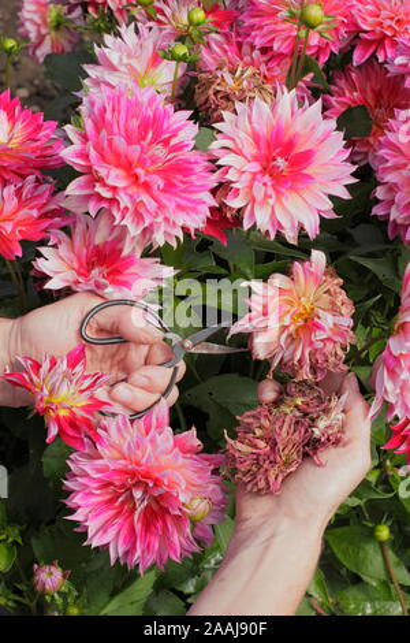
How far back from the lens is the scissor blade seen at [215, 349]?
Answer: 118.6 centimetres
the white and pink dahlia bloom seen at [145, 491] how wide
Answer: 14.3 centimetres
